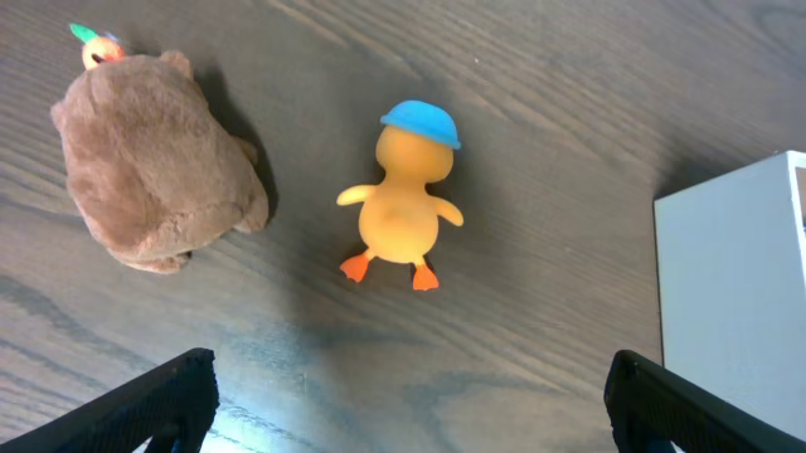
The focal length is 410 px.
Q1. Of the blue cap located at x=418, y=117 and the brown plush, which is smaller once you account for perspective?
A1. The blue cap

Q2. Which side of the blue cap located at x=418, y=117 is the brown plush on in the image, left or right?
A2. Left

